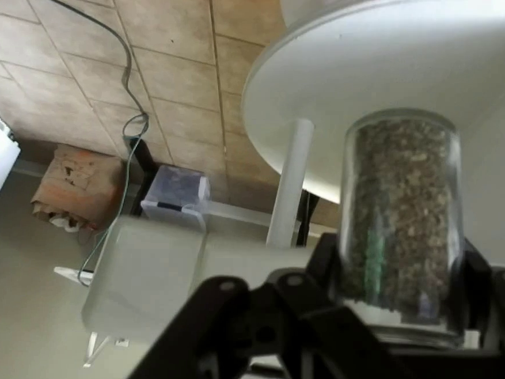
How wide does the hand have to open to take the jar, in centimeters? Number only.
4
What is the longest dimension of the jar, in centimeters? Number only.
8
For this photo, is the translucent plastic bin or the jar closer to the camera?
jar
